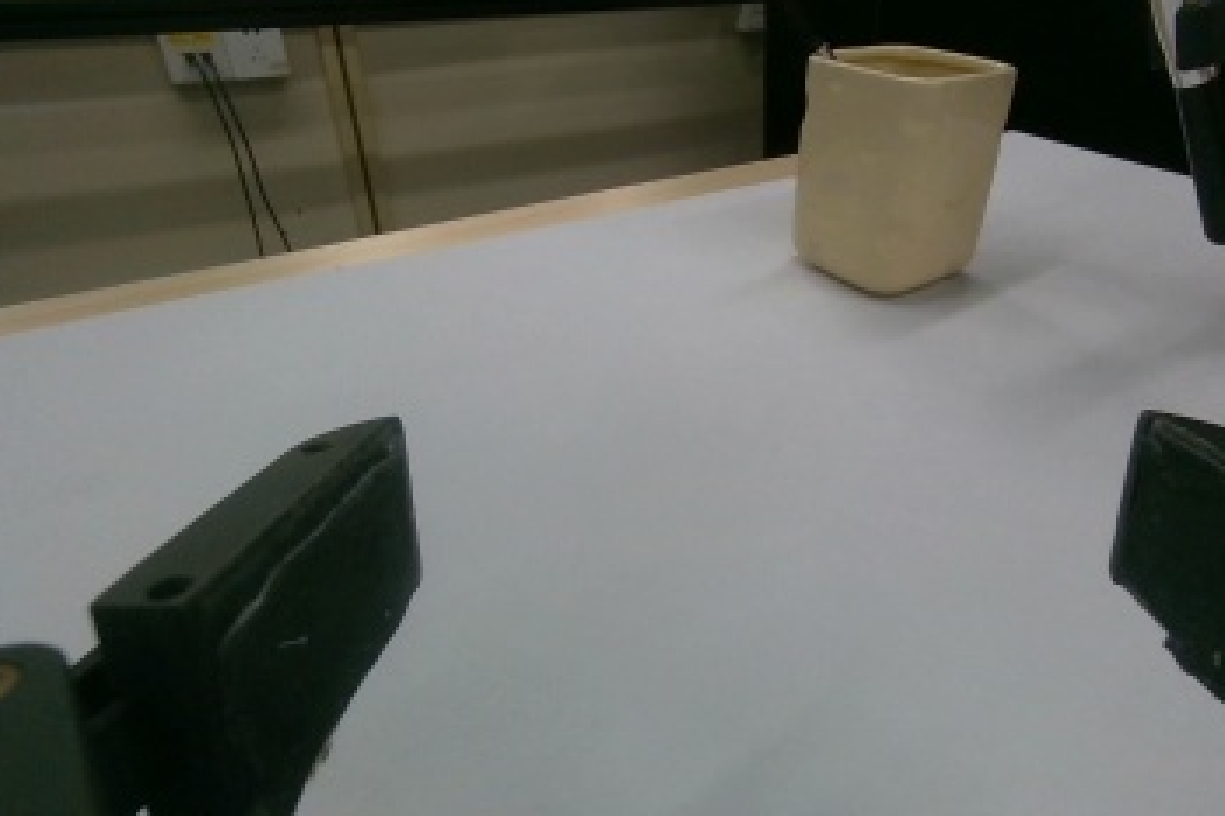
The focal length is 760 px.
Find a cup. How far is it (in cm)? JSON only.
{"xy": [908, 103], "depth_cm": 33.8}
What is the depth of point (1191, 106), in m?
0.31
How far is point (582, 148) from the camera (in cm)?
164.3
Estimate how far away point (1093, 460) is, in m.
0.28
